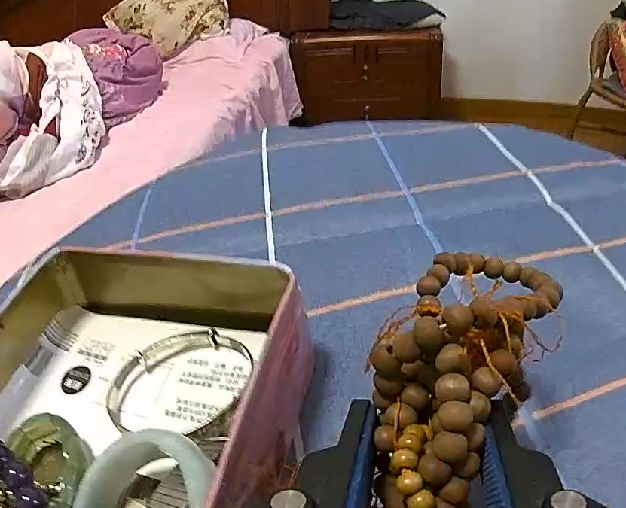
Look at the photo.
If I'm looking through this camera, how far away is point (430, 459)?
approximately 8.9 centimeters
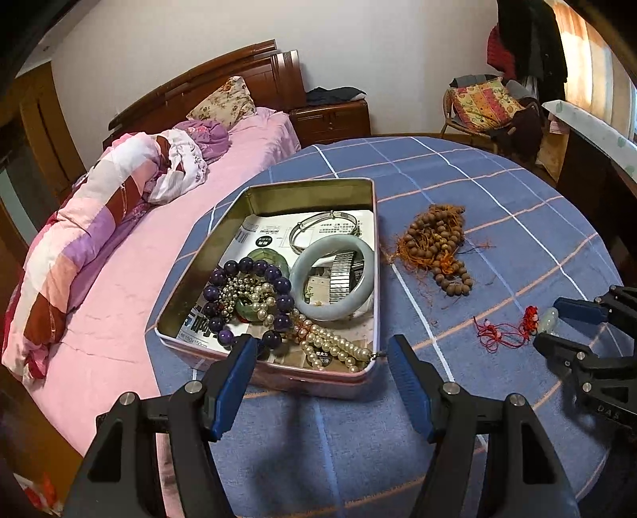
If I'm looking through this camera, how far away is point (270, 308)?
approximately 17.0 centimeters
